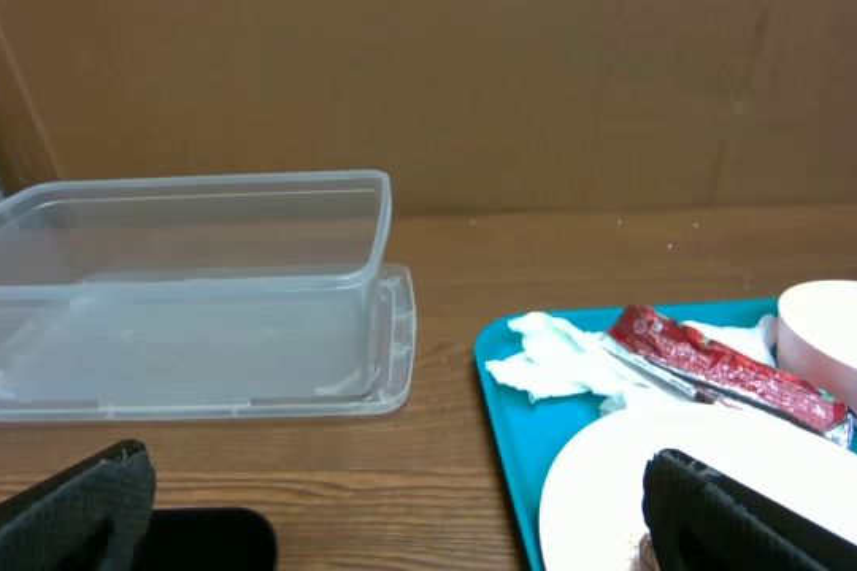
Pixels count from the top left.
How distant is the plate @ (x=775, y=457) from the gripper fingertips?
A. 268 mm
B. 555 mm
Answer:
A
Please find the distance between the teal tray @ (x=535, y=427) and the gripper's fingertips.
A. 127 mm
B. 239 mm
Answer:
B
